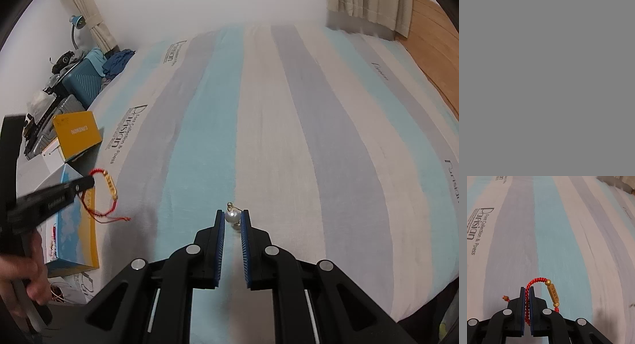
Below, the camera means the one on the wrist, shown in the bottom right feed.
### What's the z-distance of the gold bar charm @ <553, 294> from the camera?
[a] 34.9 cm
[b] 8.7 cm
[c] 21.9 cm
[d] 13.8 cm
d

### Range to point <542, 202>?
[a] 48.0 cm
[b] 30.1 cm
a

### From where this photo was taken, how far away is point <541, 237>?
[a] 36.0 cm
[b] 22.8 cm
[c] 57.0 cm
a

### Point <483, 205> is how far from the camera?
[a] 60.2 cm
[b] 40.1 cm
b

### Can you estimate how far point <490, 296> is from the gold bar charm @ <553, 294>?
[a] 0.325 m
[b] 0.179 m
b

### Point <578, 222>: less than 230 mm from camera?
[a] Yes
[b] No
b

